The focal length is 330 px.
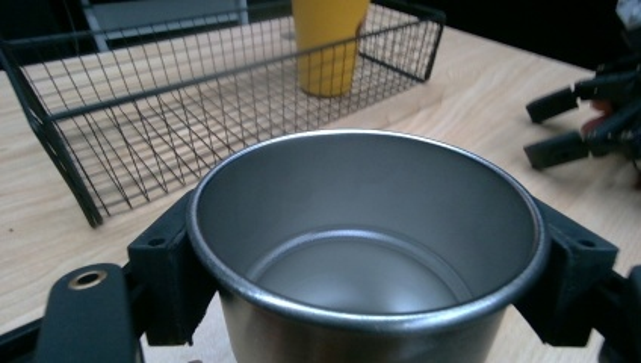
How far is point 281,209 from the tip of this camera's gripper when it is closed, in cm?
2.3

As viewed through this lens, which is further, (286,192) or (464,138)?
(464,138)

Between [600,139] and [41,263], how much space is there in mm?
378

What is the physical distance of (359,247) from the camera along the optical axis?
4.93 inches

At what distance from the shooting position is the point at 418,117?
34.1 centimetres

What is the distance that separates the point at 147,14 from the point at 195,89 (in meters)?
1.547

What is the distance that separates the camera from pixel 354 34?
1.036ft

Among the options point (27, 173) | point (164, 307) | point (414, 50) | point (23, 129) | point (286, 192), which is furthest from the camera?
point (414, 50)

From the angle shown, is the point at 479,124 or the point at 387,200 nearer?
the point at 387,200

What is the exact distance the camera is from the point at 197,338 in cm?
16.7

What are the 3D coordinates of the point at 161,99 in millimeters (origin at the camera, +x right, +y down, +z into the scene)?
(-166, -86, 340)

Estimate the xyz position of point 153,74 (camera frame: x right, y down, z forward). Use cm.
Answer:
(-19.6, -12.6, 38.3)

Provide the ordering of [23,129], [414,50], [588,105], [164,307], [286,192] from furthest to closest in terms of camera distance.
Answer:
[414,50]
[588,105]
[23,129]
[286,192]
[164,307]

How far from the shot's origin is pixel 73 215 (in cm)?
22.1

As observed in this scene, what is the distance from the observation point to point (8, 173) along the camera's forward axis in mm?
248

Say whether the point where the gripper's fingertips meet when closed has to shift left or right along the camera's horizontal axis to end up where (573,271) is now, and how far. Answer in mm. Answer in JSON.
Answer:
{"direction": "right", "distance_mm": 40}

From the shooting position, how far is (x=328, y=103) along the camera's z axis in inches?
13.78

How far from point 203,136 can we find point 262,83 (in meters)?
0.116

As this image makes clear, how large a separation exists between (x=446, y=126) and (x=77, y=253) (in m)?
0.322

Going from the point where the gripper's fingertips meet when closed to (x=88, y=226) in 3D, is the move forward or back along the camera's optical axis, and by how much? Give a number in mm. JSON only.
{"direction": "forward", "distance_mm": 102}

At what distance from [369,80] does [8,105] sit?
0.377m

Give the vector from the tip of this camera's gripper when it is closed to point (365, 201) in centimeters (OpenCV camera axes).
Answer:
(0.7, 0.0, 1.1)

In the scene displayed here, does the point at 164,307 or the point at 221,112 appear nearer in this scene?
the point at 164,307

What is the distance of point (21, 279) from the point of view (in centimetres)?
18.5

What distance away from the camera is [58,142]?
0.172 metres

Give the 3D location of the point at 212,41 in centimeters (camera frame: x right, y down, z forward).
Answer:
(-15.7, -20.3, 47.3)

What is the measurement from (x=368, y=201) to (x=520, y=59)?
0.491 meters
